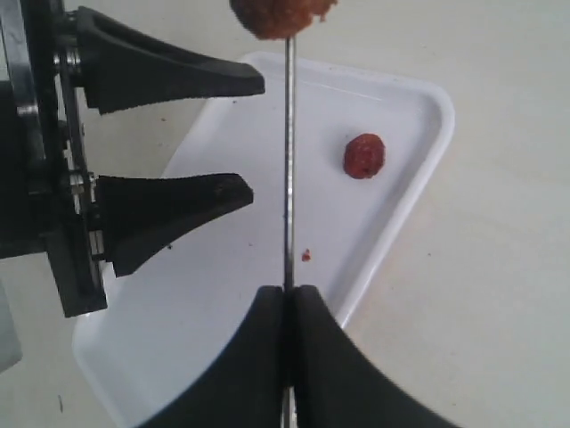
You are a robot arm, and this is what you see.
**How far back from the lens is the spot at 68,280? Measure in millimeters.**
That's 163 millimetres.

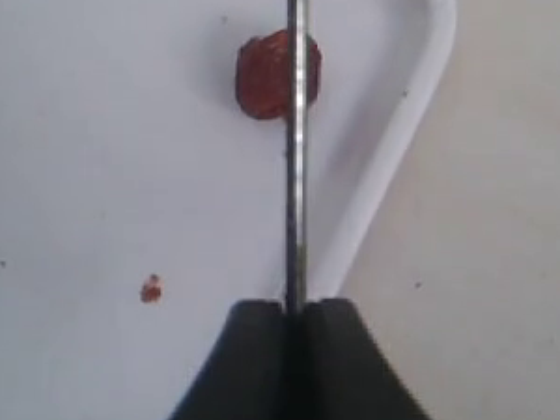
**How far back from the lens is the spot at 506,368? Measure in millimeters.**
That's 216 millimetres.

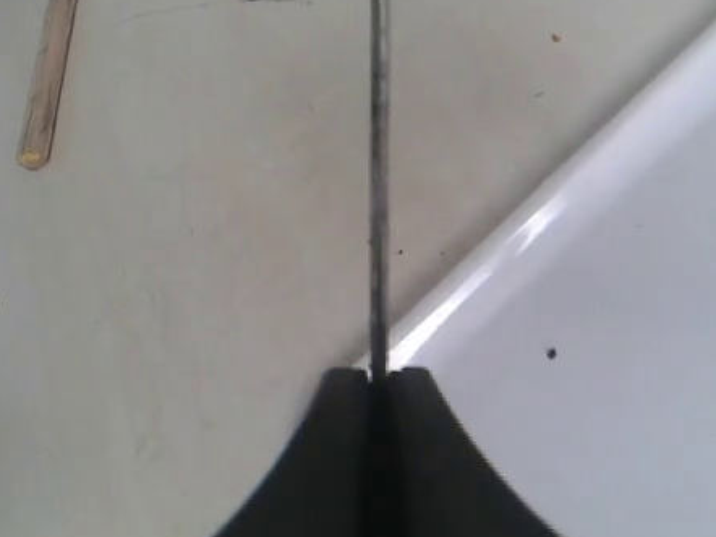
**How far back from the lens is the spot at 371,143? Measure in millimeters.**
That's 325 millimetres.

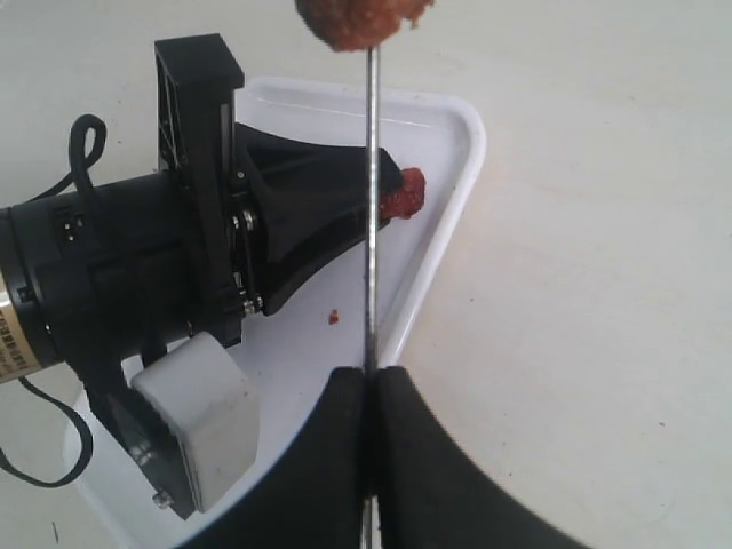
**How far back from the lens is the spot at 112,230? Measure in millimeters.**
That's 169 millimetres.

